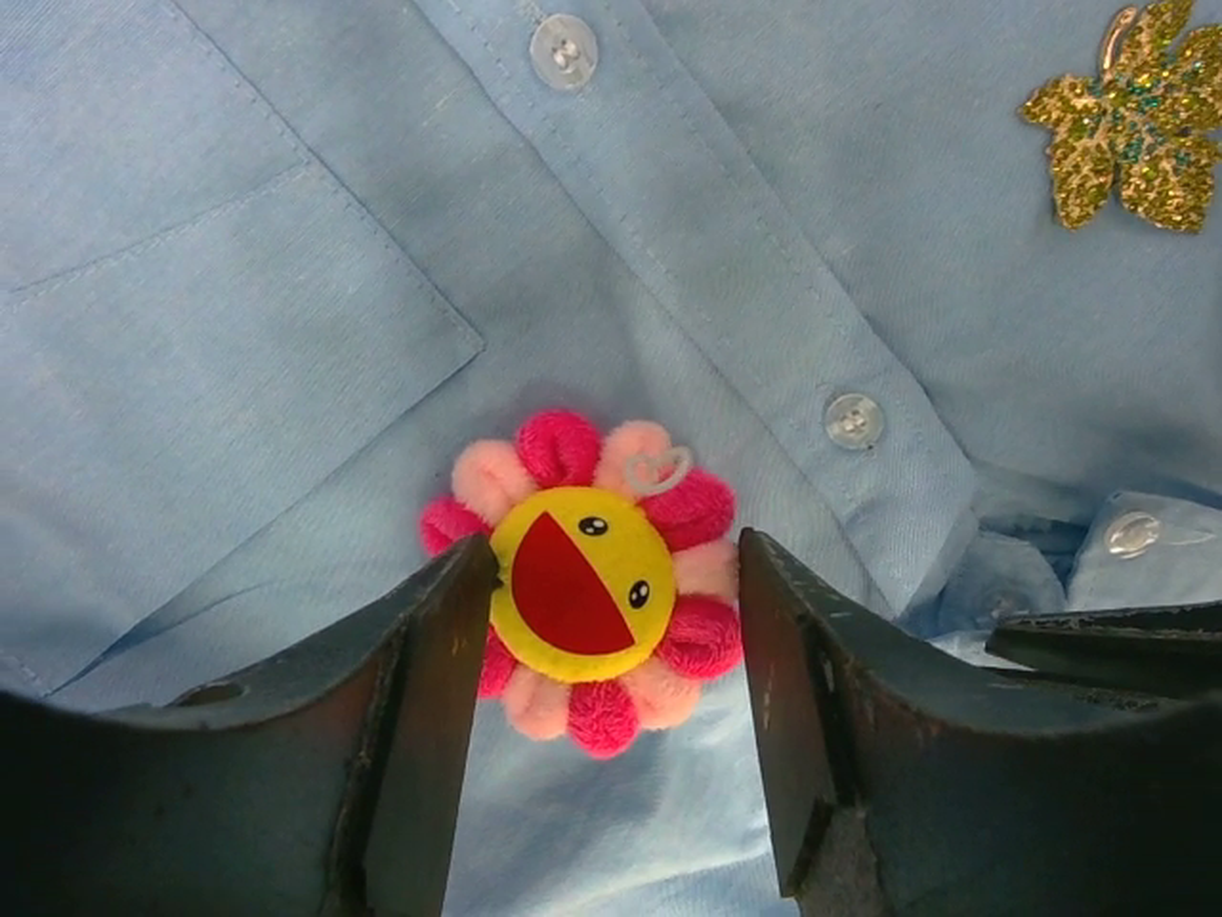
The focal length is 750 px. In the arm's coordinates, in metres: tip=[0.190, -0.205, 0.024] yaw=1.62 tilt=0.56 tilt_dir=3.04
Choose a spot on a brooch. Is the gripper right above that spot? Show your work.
Brooch: at (583, 583)
Going straight down, the gripper lands at: (613, 555)
Offset right in the image ≈ -0.006 m
Offset up in the image ≈ -0.005 m
Image right, in the arm's axes = (cos(yaw), sin(yaw)) = (cos(1.62), sin(1.62)) = (-0.049, 0.999)
Image up, in the arm's axes = (-sin(yaw), cos(yaw)) = (-0.999, -0.049)
Move = offset right × image right + offset up × image up = -0.006 × (-0.049, 0.999) + (-0.005) × (-0.999, -0.049) = (0.005, -0.006) m
Target = tip + move = (0.190, -0.205) + (0.005, -0.006) = (0.195, -0.211) m
Distance to move = √(0.005² + (-0.006)²) = 0.008 m
Lined up (within 0.02 m)? 0.008 < 0.02, so yes
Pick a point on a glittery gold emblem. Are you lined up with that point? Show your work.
Glittery gold emblem: at (1131, 125)
Going straight down, the gripper lands at: (613, 555)
Offset right in the image ≈ 0.102 m
Offset up in the image ≈ 0.081 m
Image right, in the arm's axes = (cos(yaw), sin(yaw)) = (cos(1.62), sin(1.62)) = (-0.049, 0.999)
Image up, in the arm's axes = (-sin(yaw), cos(yaw)) = (-0.999, -0.049)
Move = offset right × image right + offset up × image up = 0.102 × (-0.049, 0.999) + 0.081 × (-0.999, -0.049) = (-0.086, 0.098) m
Target = tip + move = (0.190, -0.205) + (-0.086, 0.098) = (0.104, -0.107) m
Distance to move = √((-0.086)² + 0.098²) = 0.130 m
Lined up (within 0.02 m)? 0.130 ≥ 0.02, so no
